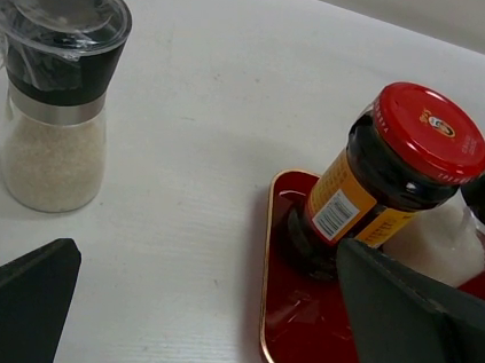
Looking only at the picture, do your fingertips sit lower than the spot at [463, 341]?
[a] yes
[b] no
[b] no

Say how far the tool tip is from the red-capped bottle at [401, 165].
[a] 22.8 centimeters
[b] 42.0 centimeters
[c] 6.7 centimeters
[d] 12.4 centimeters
[d] 12.4 centimeters

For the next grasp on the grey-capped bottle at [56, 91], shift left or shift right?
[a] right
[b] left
[b] left

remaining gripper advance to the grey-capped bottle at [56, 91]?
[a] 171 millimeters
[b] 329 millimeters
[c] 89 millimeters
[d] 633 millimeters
[c] 89 millimeters

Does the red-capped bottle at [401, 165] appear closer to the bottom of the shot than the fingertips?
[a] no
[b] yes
[a] no

